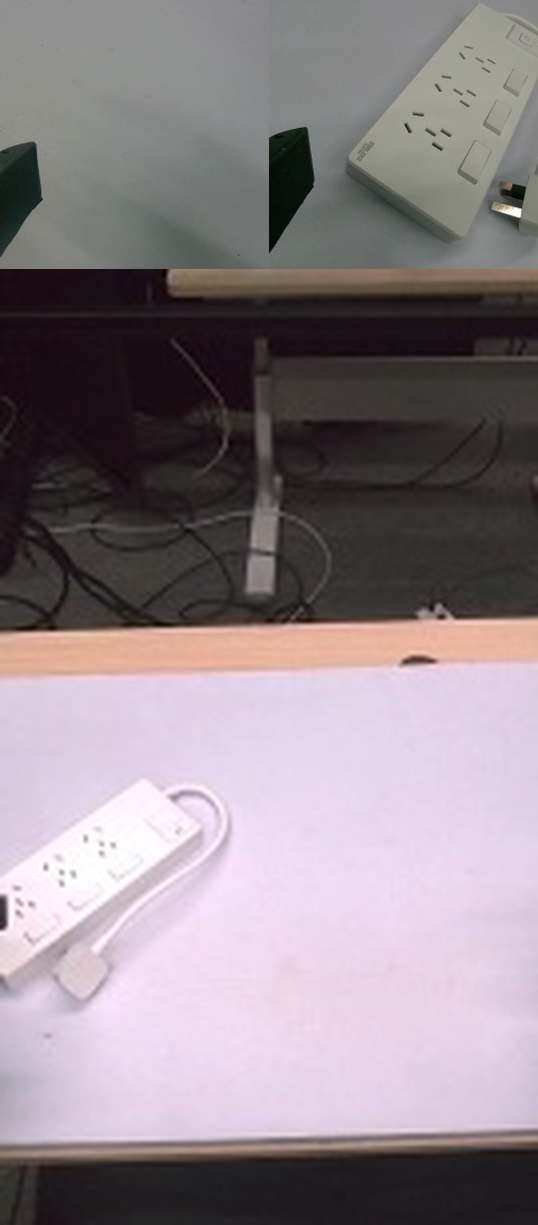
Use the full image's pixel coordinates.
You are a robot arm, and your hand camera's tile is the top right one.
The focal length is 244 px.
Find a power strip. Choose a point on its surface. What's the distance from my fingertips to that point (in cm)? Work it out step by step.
Where the fingertips would meet: pixel (432, 139), depth: about 11.2 cm
Power strip: pixel (453, 120), depth: about 17.5 cm
Ahead = object depth - fingertip depth = 17.5 - 11.2 = 6.3 cm
Right of the fingertips: about 2.1 cm
Down from the fingertips: about -1.2 cm
Straight-line distance = sqrt(ahead^2 + right^2 + down^2) = sqrt(6.3^2 + 2.1^2 + (-1.2)^2) = 6.7 cm
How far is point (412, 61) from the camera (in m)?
0.23
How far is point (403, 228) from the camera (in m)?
0.16
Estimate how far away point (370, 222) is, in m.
0.16
